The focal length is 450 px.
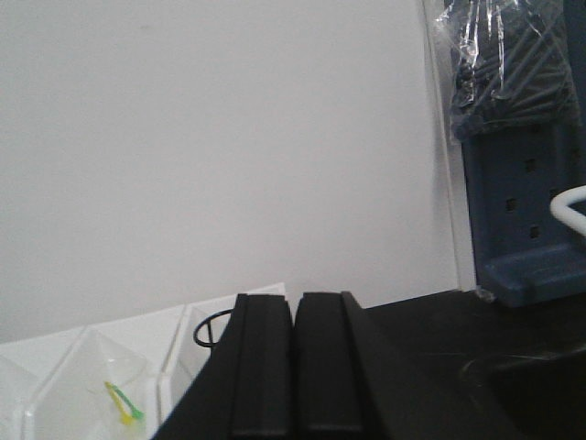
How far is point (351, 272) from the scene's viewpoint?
2.549ft

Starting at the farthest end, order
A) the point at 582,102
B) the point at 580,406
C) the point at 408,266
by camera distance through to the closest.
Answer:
the point at 408,266
the point at 582,102
the point at 580,406

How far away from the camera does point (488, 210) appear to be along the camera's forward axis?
0.725m

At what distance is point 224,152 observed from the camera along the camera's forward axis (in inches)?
27.87

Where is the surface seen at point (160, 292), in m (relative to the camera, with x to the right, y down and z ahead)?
(-0.219, 0.147, 0.769)

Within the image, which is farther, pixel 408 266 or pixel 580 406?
pixel 408 266

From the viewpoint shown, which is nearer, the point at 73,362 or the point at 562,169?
the point at 73,362

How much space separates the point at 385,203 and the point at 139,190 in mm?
394

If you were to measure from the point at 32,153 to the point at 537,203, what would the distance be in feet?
2.585

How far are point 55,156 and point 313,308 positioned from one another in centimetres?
69.9

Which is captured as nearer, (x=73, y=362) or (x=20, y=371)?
(x=73, y=362)

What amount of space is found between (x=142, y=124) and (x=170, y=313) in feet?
0.962

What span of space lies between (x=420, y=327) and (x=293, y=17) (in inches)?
19.94

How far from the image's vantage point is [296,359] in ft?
0.292

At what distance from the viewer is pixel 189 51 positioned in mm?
665

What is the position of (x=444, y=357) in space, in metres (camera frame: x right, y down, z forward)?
(0.213, 0.211, 0.632)

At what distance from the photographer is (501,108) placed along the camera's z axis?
2.005ft

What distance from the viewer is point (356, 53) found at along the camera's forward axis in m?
0.679

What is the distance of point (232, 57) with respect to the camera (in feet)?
2.201

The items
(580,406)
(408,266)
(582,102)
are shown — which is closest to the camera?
(580,406)

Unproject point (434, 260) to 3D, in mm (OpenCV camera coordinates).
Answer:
(246, 94, 779)

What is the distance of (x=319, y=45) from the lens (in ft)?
2.208

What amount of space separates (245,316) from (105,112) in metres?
0.658
